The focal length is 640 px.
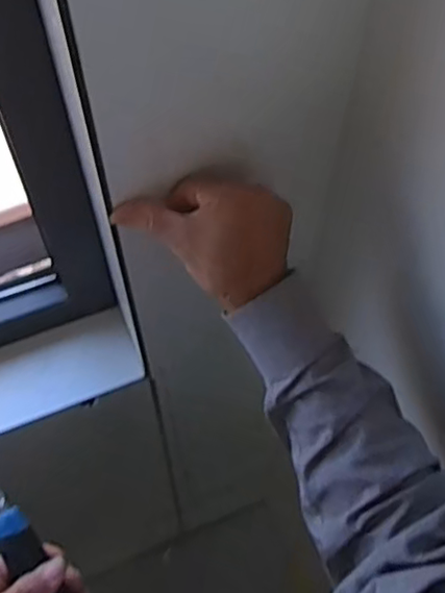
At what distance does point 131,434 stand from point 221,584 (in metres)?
0.42

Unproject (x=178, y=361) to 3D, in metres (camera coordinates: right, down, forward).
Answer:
(-0.077, 0.106, 1.142)

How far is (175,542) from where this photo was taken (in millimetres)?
1392

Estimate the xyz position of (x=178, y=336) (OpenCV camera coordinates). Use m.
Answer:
(-0.076, 0.062, 1.122)

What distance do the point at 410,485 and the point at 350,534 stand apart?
2.06 inches

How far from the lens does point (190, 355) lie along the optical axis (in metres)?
1.16

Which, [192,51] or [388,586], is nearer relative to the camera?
[388,586]

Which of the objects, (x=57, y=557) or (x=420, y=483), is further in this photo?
(x=57, y=557)

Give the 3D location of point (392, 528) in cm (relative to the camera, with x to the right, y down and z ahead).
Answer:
(11.1, 14.9, 46.1)

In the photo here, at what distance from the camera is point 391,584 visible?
17.19 inches

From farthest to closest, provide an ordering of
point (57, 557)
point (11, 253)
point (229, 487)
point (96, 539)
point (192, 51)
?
1. point (229, 487)
2. point (96, 539)
3. point (11, 253)
4. point (192, 51)
5. point (57, 557)

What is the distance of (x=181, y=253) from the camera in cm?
47.8

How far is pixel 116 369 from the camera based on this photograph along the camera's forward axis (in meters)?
0.74

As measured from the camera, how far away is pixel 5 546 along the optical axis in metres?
0.55

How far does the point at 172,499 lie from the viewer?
1.30m

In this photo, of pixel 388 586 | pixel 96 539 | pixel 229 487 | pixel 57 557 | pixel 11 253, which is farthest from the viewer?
pixel 229 487

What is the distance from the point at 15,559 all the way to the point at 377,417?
0.31 metres

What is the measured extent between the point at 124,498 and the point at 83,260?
2.252ft

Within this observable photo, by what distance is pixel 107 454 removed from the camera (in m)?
1.19

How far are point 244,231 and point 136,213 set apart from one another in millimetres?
85

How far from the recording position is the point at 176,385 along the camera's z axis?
1161 millimetres

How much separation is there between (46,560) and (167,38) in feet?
1.65

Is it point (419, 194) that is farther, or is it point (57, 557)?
point (419, 194)
